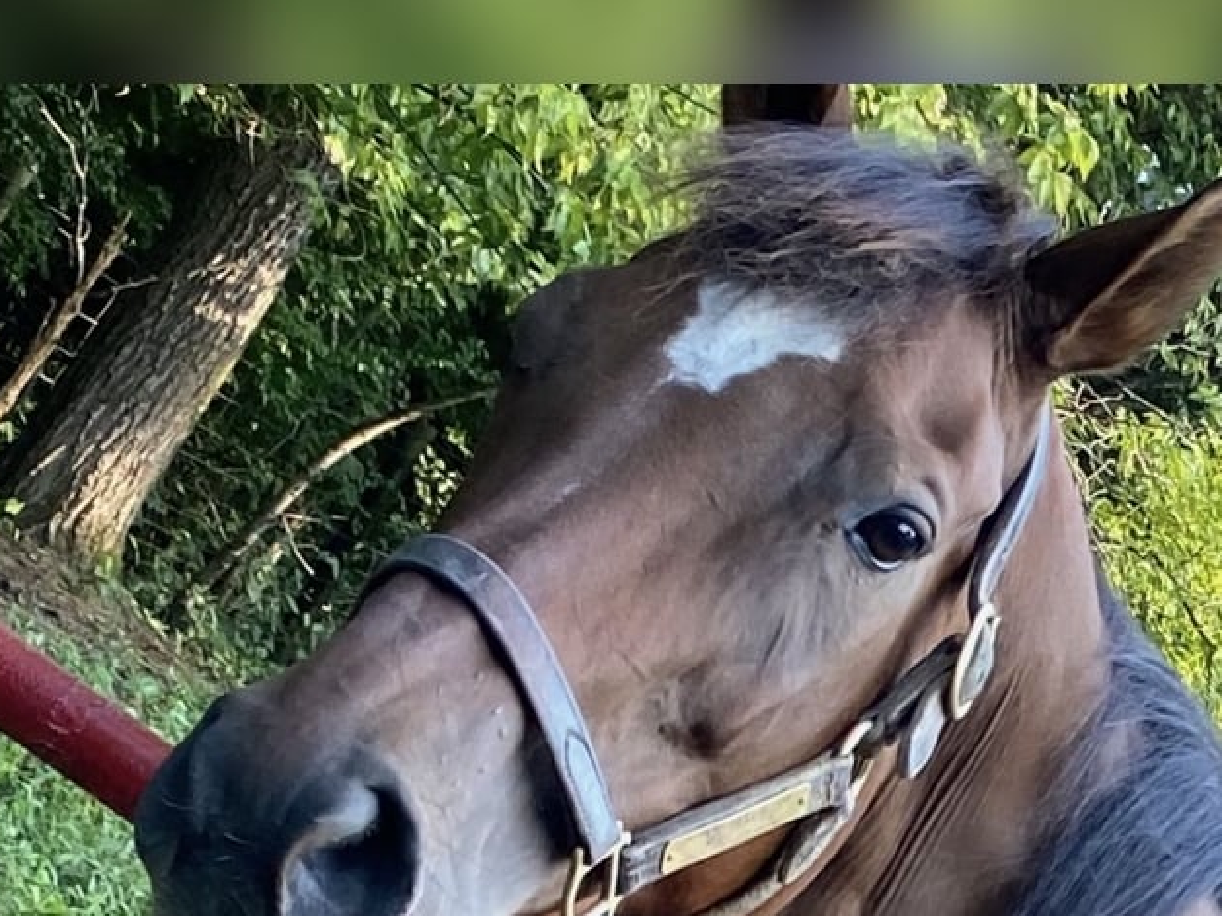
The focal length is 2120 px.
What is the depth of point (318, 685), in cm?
104.6
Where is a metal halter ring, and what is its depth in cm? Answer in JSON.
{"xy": [601, 903], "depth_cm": 112.8}
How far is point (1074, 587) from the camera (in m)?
1.28
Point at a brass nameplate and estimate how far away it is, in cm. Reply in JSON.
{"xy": [735, 829], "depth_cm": 115.6}
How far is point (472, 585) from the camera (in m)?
1.08
